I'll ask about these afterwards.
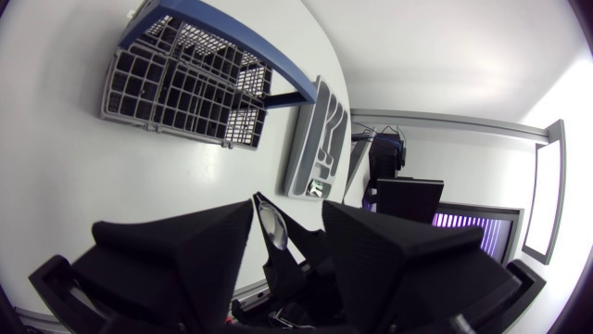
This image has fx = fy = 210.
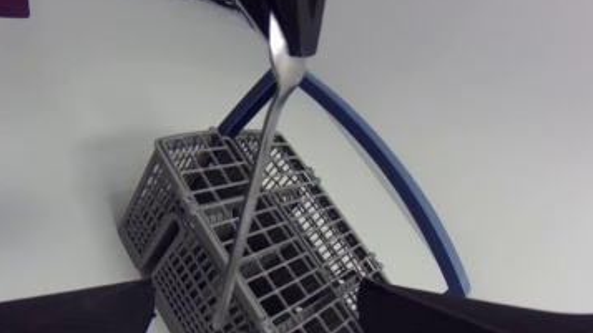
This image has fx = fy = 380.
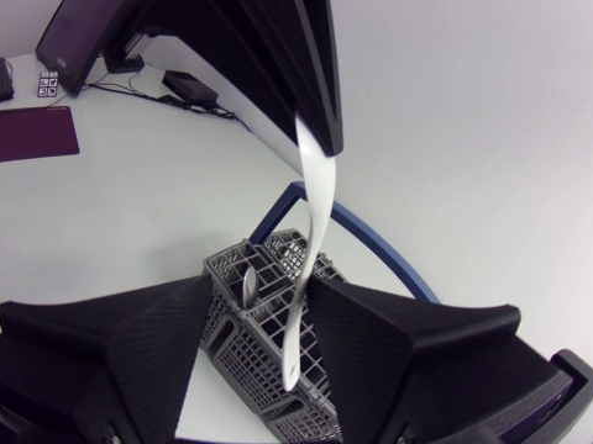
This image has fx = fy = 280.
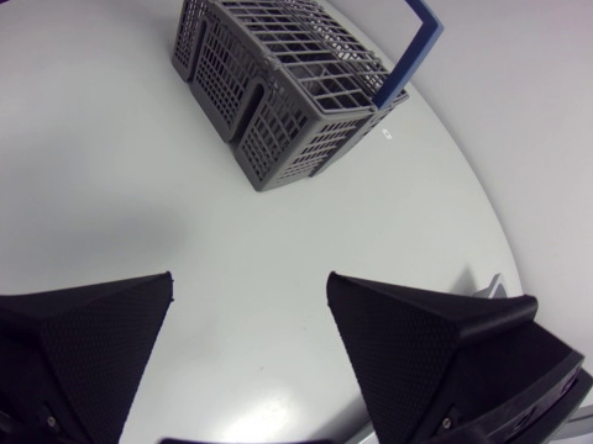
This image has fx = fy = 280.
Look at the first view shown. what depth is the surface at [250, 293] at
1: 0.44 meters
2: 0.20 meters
1
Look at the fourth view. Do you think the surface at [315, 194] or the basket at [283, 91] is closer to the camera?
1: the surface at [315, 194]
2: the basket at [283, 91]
2
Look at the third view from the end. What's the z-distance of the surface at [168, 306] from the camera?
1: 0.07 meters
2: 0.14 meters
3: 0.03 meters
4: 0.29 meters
4
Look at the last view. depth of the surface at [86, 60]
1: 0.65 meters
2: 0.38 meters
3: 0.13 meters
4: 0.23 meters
4
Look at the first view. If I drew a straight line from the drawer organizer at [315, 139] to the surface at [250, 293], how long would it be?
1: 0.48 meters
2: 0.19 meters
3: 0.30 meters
1
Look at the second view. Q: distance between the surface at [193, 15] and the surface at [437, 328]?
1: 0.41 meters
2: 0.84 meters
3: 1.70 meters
2
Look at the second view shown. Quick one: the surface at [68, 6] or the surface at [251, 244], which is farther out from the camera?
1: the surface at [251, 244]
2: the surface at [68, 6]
2
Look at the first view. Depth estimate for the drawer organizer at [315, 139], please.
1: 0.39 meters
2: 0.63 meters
2
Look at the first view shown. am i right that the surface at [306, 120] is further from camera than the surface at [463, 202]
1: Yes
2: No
2
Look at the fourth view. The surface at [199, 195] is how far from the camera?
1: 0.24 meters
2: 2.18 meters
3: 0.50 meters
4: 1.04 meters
1
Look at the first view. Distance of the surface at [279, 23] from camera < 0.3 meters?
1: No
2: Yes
1
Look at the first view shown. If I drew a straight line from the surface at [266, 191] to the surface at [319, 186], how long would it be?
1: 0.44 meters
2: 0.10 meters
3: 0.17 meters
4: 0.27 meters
4
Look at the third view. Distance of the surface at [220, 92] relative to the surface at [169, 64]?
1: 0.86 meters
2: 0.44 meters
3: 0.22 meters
2
